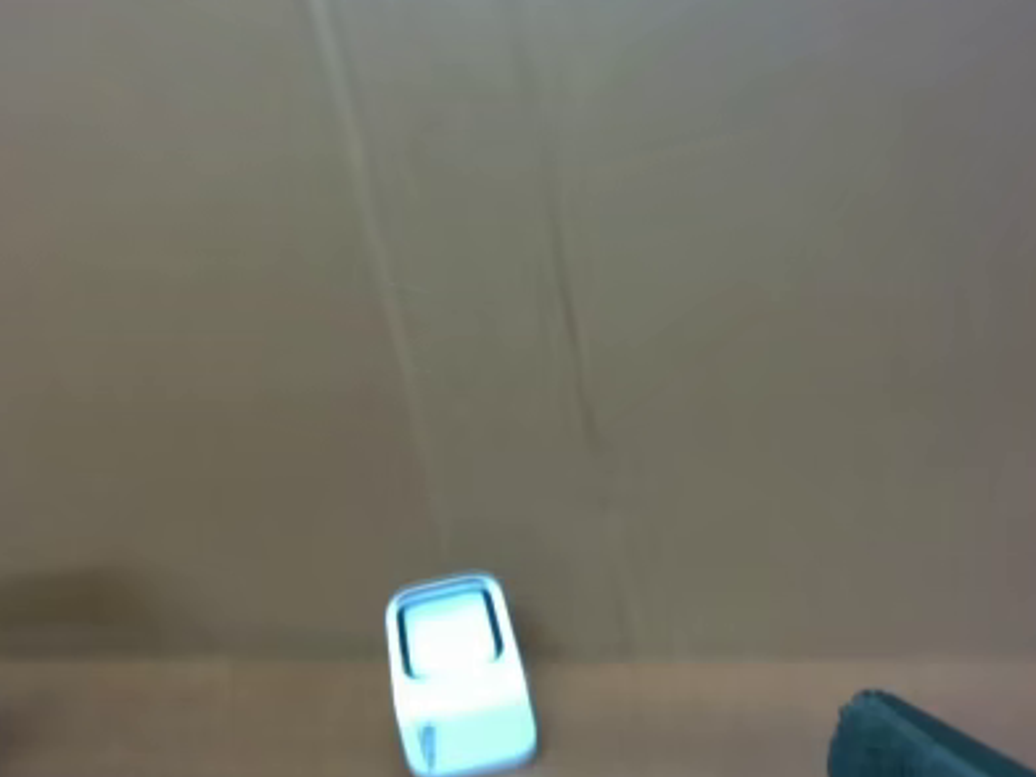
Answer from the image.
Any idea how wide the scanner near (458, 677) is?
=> Approximately 9 cm
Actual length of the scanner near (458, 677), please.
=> Approximately 14 cm
